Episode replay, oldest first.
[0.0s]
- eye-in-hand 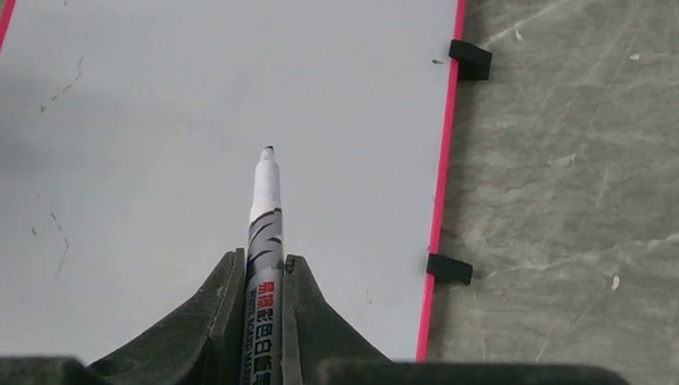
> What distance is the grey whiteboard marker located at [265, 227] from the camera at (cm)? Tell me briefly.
15.0 cm, roughly.
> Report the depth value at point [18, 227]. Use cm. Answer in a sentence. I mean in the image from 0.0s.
That's 30.1 cm.
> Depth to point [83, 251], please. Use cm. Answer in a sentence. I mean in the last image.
That's 30.7 cm.
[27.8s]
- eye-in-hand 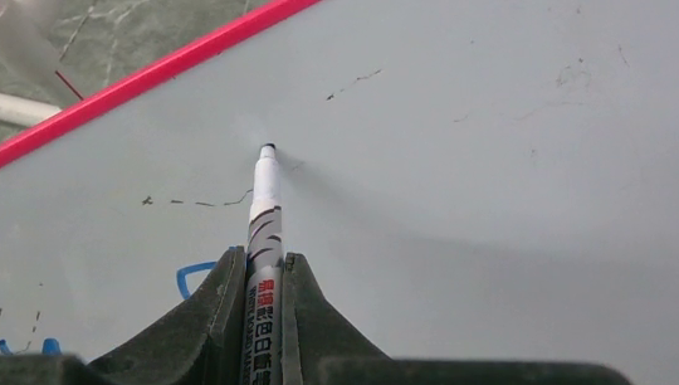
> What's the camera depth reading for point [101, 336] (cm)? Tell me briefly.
21.0 cm, roughly.
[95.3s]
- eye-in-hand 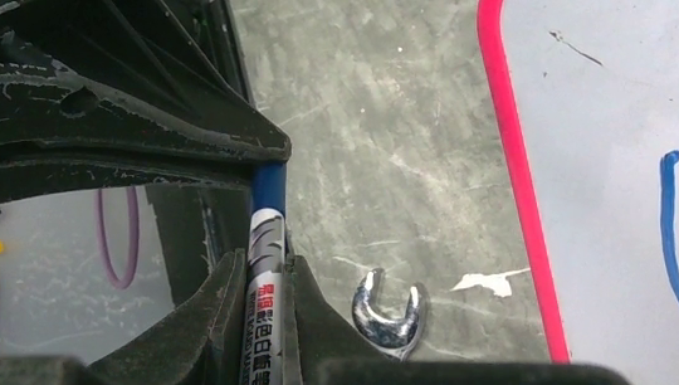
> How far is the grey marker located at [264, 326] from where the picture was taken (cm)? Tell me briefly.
Approximately 11.1 cm.
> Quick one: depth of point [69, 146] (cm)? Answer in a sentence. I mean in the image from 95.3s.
It's about 12.9 cm away.
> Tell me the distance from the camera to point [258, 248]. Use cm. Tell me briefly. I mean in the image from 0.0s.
Approximately 14.3 cm.
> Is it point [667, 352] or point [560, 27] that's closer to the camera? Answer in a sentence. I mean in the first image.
Point [667, 352] is in front.
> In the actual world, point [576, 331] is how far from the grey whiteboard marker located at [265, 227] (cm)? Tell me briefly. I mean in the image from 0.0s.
Roughly 26.6 cm in a straight line.
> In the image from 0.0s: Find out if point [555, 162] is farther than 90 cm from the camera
no
